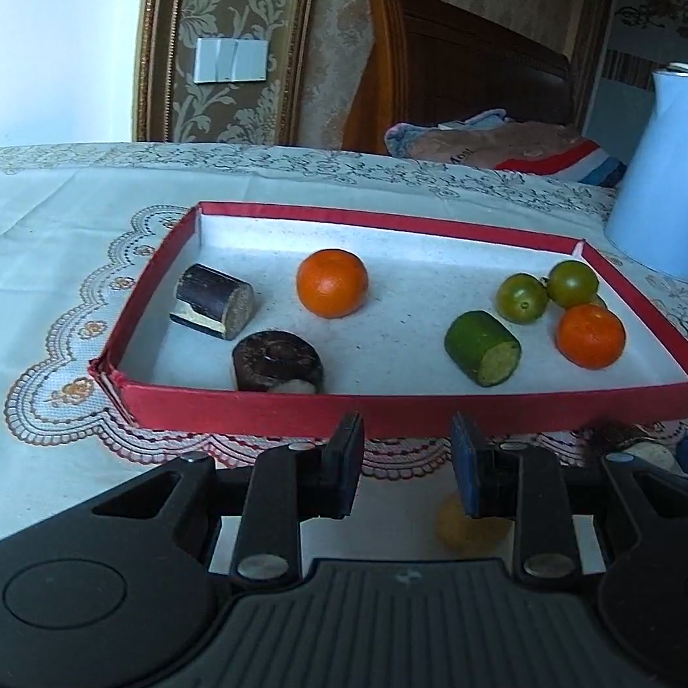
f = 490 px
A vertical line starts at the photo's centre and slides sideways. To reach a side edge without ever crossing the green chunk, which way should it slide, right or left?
left
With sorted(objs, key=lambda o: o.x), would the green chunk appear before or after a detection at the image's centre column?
after
